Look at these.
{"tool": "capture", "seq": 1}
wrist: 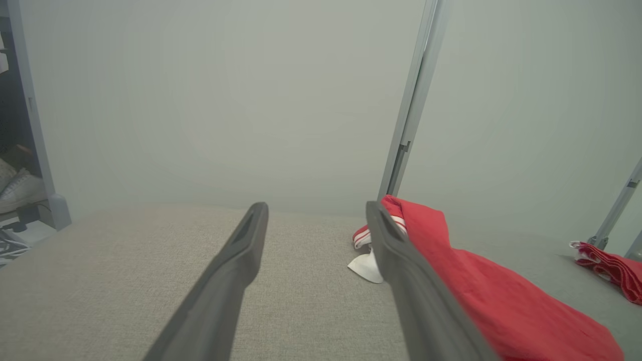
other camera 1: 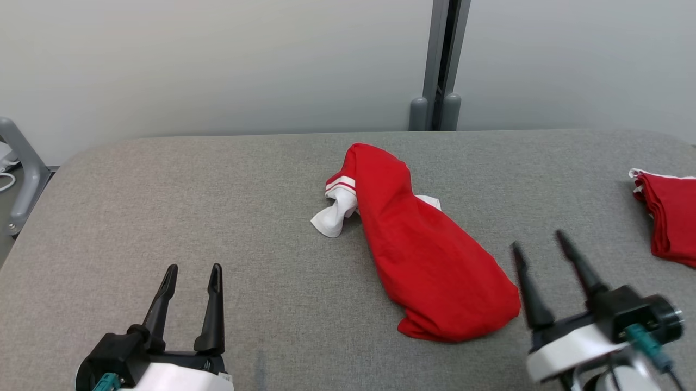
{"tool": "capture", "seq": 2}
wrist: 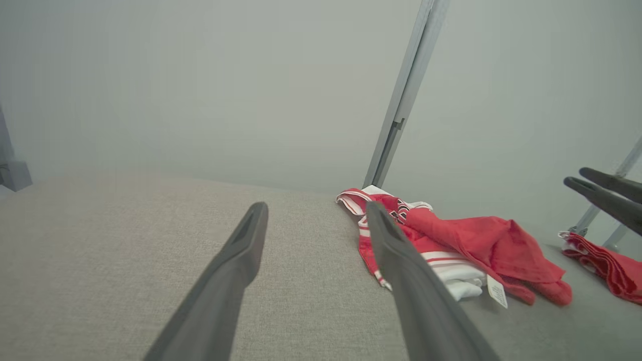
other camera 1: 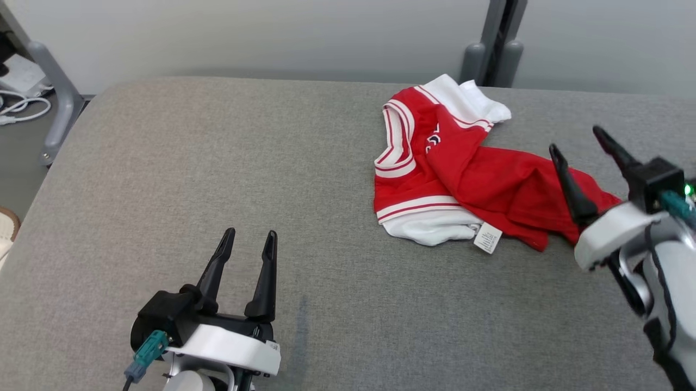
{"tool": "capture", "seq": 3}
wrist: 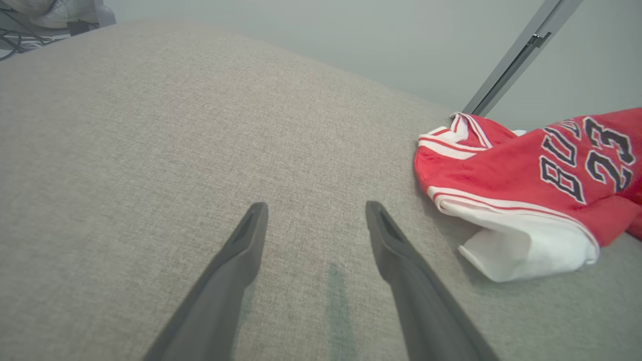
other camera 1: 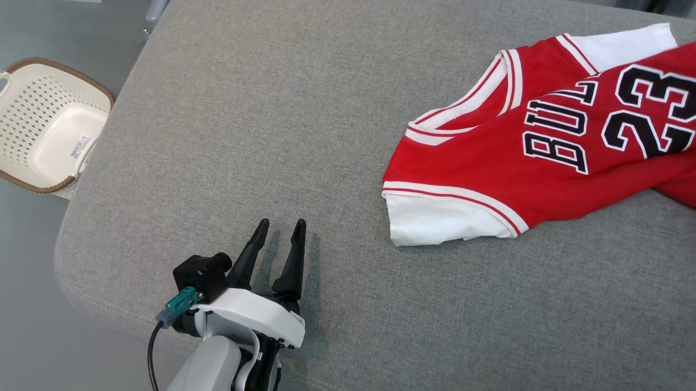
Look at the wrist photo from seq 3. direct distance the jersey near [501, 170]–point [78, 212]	28.7cm
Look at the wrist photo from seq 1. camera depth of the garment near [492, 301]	25.5cm
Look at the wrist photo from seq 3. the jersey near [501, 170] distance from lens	20.2cm
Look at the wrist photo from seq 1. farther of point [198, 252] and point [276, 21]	Point [276, 21]
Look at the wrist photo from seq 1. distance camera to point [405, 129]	75.5cm
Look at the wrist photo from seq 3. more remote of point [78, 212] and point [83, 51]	Point [83, 51]
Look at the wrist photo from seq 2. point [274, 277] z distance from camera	25.6cm
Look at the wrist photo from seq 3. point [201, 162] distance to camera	15.9cm
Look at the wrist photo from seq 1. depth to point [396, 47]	65.3cm
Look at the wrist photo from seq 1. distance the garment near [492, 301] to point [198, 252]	35.8cm
